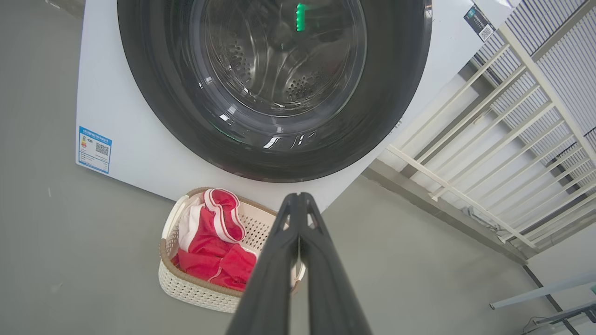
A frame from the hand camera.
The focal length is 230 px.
the clothes at pixel (205, 246) depth from viewpoint	46 cm
the white railing at pixel (489, 139) z-depth	150 cm
farther from camera (the door at pixel (154, 93) vs point (505, 198))	point (505, 198)
measured depth of the basket at pixel (186, 289)	37 cm
distance camera to point (222, 274)	40 cm
d(the white railing at pixel (489, 139), the basket at pixel (186, 289))	190 cm
far object point (510, 204) vs point (225, 36)	point (510, 204)
